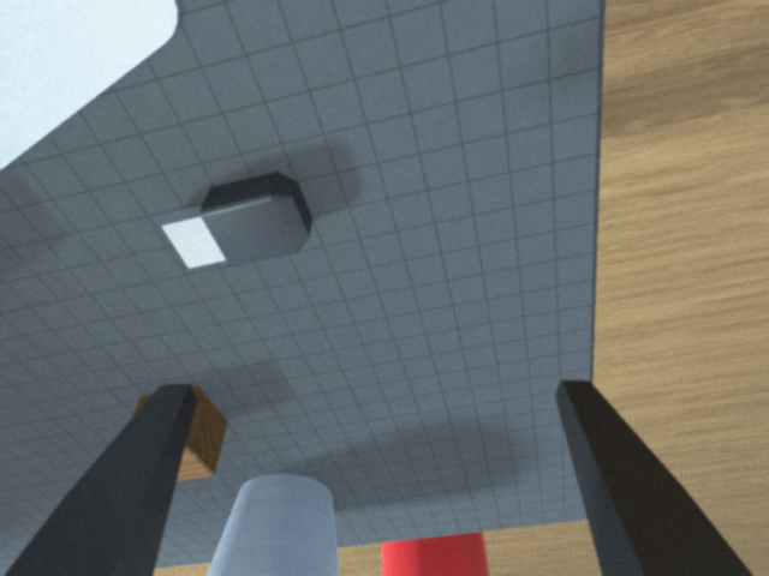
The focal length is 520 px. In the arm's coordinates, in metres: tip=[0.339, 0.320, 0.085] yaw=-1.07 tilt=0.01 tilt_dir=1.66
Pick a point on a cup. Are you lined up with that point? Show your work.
Cup: at (279, 531)
Where the gripper would land: (377, 227)
Offset right in the picture ≈ -0.055 m
Offset up in the picture ≈ -0.179 m
Picture right, in the arm's axes = (cos(yaw), sin(yaw)) = (cos(-1.07), sin(-1.07)) = (0.480, -0.877)
Picture up, in the arm's axes = (-sin(yaw), cos(yaw)) = (0.877, 0.480)
Move = offset right × picture right + offset up × picture up = -0.055 × (0.480, -0.877) + (-0.179) × (0.877, 0.480) = (-0.183, -0.038) m
New position = tip + move = (0.339, 0.320) + (-0.183, -0.038) = (0.156, 0.282) m
Length of the move = √((-0.183)² + (-0.038)²) = 0.187 m
Lined up (within 0.02 m)? 0.187 ≥ 0.02, so no
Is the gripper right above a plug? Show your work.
Plug: at (243, 222)
Where the gripper would land: (377, 227)
Offset right in the picture ≈ -0.045 m
Offset up in the picture ≈ 0.014 m
Picture right, in the arm's axes = (cos(yaw), sin(yaw)) = (cos(-1.07), sin(-1.07)) = (0.480, -0.877)
Picture up, in the arm's axes = (-sin(yaw), cos(yaw)) = (0.877, 0.480)
Move = offset right × picture right + offset up × picture up = -0.045 × (0.480, -0.877) + 0.014 × (0.877, 0.480) = (-0.009, 0.046) m
New position = tip + move = (0.339, 0.320) + (-0.009, 0.046) = (0.330, 0.366) m
Length of the move = √((-0.009)² + 0.046²) = 0.047 m
Lined up (within 0.02 m)? 0.047 ≥ 0.02, so no
